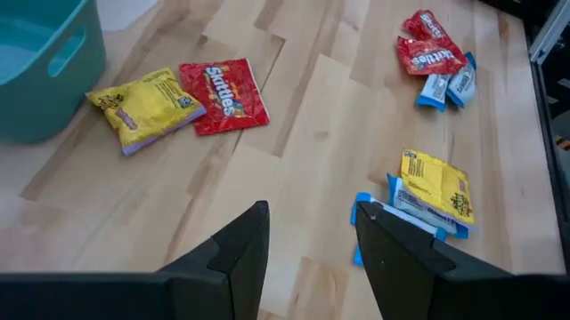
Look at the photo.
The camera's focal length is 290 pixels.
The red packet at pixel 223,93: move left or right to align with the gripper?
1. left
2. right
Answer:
2
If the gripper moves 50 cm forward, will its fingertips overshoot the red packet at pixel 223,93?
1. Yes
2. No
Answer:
1
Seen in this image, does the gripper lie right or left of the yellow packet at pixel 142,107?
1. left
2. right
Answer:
2
